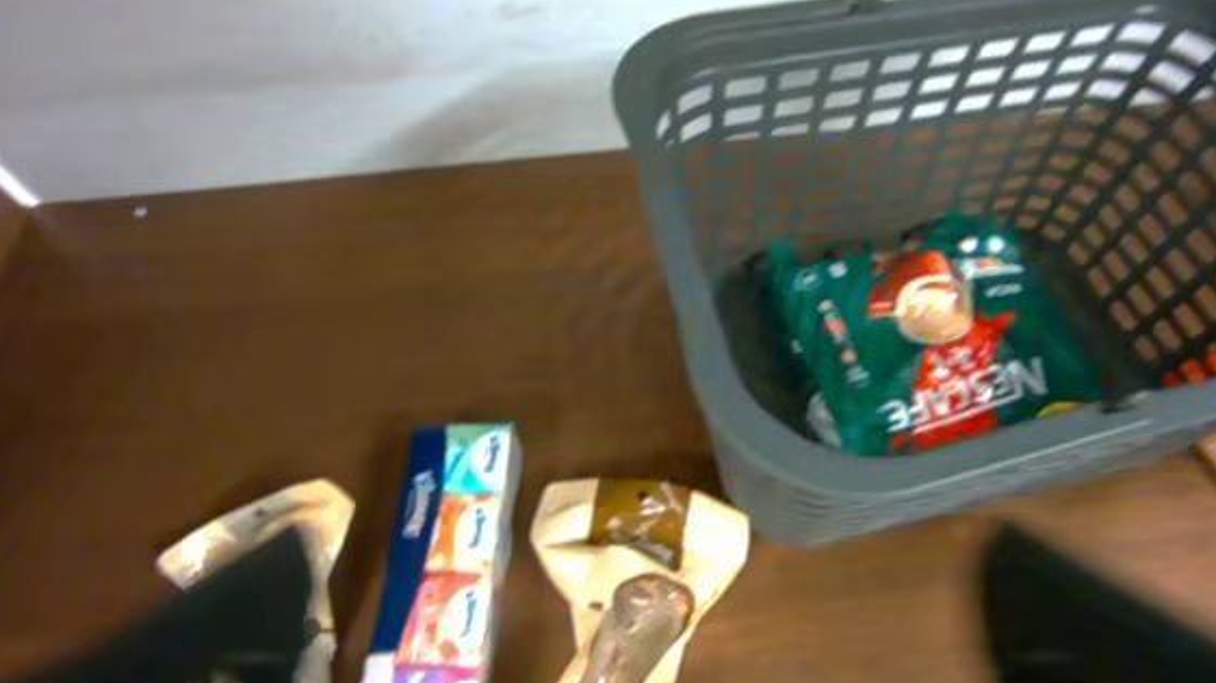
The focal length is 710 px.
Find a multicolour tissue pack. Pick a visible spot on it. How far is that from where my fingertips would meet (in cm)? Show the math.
Where the fingertips would meet: pixel (662, 558), depth ~ 9.5 cm
Multicolour tissue pack: pixel (447, 547), depth ~ 46.4 cm
Forward = object depth - fingertip depth = 46.4 - 9.5 = 36.9 cm
Right of the fingertips ~ -14.6 cm
Down from the fingertips ~ 12.4 cm
Total distance = sqrt(forward**2 + right**2 + down**2) = sqrt(36.9**2 + (-14.6)**2 + 12.4**2) = 41.6 cm
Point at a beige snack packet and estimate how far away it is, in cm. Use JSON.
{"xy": [627, 532], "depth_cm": 48.1}
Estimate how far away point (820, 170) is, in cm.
52.5
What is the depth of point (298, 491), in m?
0.48
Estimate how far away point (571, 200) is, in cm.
71.2
